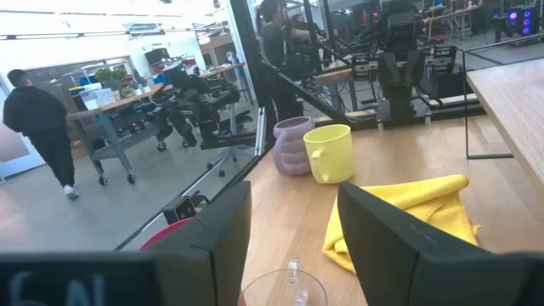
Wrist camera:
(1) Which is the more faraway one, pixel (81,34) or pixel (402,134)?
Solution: Pixel (81,34).
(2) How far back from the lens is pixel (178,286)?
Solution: About 43 millimeters.
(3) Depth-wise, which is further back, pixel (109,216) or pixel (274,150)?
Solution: Pixel (109,216).
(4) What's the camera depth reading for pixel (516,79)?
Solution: About 328 millimeters.
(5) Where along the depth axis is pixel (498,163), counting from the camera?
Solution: About 433 millimeters.
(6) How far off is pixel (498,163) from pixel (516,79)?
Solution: About 162 millimeters.
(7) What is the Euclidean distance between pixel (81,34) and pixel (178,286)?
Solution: About 5097 millimeters.
